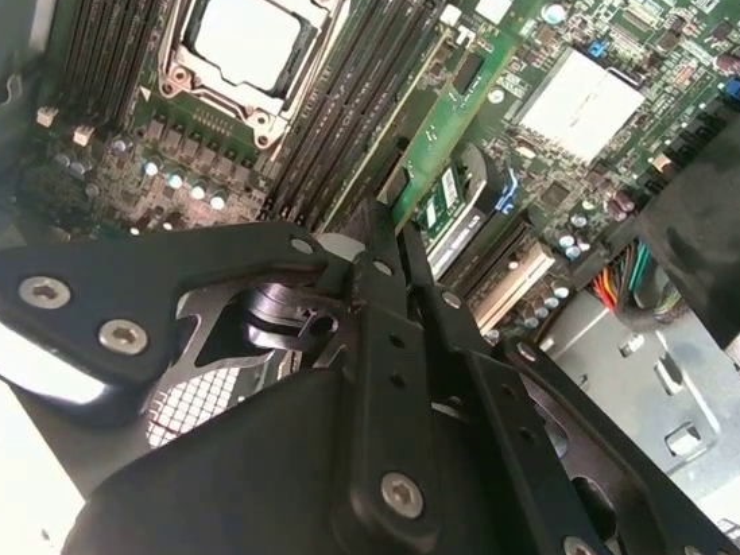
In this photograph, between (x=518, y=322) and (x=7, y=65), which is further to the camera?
(x=518, y=322)

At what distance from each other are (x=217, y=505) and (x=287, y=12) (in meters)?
0.238

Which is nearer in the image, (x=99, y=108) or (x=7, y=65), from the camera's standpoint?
(x=7, y=65)

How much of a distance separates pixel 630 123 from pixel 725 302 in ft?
0.356

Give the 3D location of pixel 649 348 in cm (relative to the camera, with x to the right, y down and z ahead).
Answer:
(13.7, 3.5, 26.8)

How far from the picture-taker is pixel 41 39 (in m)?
0.261

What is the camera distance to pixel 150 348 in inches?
2.92

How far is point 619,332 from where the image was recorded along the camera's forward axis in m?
0.290

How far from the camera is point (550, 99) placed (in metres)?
0.257

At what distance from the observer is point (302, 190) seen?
0.985 feet

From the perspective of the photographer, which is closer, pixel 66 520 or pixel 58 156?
pixel 66 520

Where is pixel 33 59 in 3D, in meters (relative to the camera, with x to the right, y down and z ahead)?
(-0.175, -0.113, 0.265)

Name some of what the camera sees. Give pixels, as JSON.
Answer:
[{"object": "green stick", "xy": [465, 109]}]

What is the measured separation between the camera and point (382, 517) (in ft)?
0.205

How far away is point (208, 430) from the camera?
0.071 m

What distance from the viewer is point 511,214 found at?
30.7 cm
